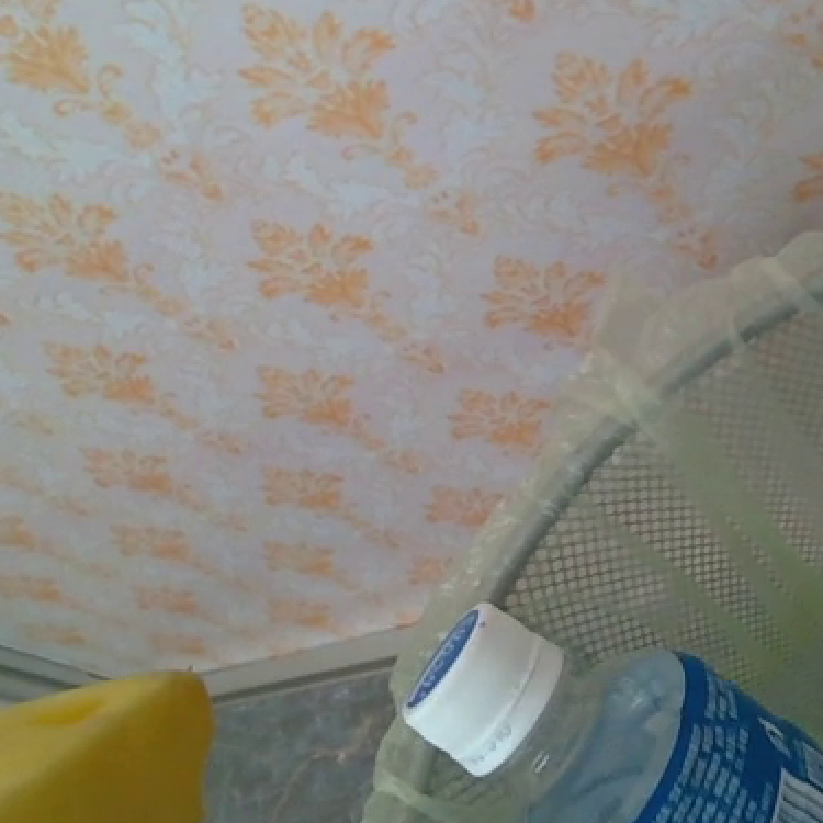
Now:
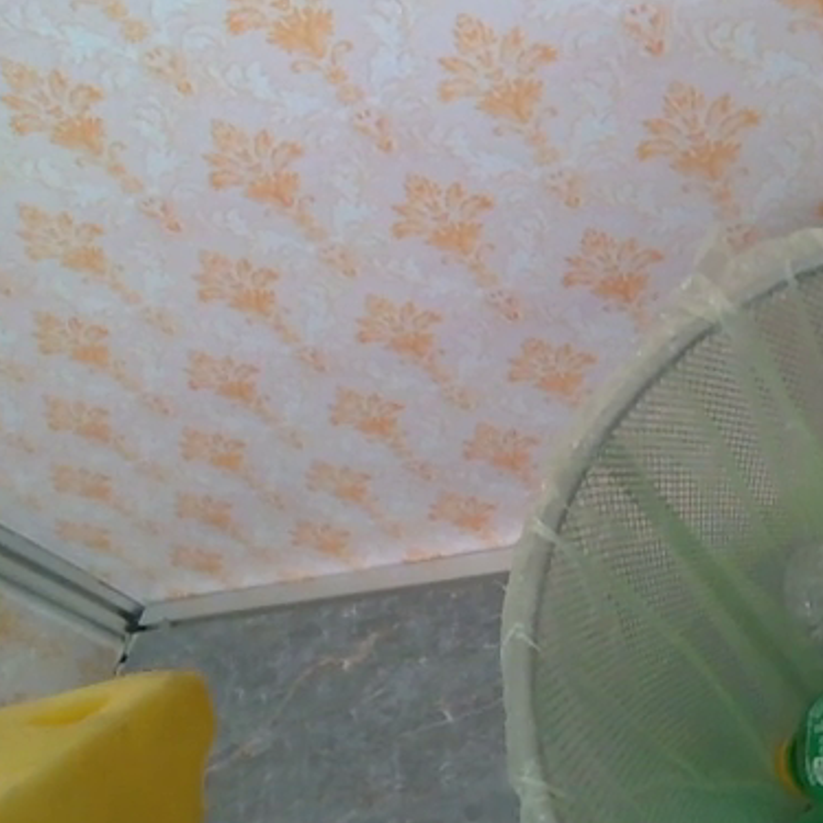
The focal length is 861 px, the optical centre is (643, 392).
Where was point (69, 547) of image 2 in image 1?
[43, 646]
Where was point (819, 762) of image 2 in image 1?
out of view
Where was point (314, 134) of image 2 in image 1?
[122, 189]
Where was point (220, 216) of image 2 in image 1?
[51, 300]
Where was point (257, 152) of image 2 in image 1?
[62, 220]
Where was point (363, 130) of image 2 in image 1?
[179, 176]
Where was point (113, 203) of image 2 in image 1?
out of view
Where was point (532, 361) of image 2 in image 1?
[475, 414]
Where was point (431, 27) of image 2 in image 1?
[215, 28]
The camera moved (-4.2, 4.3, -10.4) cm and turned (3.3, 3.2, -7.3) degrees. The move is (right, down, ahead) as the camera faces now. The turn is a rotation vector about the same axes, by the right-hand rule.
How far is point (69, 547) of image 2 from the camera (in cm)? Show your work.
In image 1: (43, 646)
Lens distortion: small
Corrected for the turn = (43, 646) rotated by (-3.3, -3.2, 7.3) degrees = (-75, 626)
Disparity in x = -75 - 69 = -144 px
Pixels from centre = -75 - 643 = -718 px
Depth = (focal length * move right - pixels from centre * move ahead) / disparity = (861 * (-4.2) - (-718) * (-10.4)) / (-144) = (-3616.2 - 7467.2) / (-144) = -11083.4 / (-144) = 77.0 cm
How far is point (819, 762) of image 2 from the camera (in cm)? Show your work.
In image 1: out of view, so can't triangulate
Depth by eye ~ 35.2 cm
